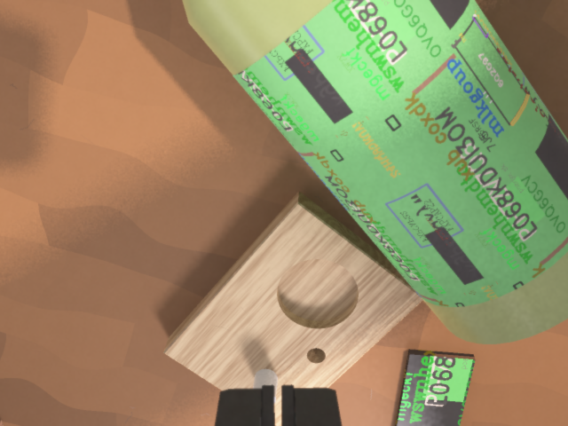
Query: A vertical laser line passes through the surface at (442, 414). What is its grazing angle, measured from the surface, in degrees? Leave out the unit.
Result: 90
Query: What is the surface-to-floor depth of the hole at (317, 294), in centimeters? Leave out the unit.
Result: 0.5
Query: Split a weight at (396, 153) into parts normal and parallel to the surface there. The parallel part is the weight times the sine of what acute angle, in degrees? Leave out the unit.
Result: 11
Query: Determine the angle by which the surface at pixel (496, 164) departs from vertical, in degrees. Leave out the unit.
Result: 70
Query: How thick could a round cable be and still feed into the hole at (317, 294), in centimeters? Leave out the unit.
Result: 2.8
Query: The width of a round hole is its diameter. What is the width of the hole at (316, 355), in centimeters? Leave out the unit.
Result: 0.7
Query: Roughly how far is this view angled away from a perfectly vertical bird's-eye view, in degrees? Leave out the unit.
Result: 25
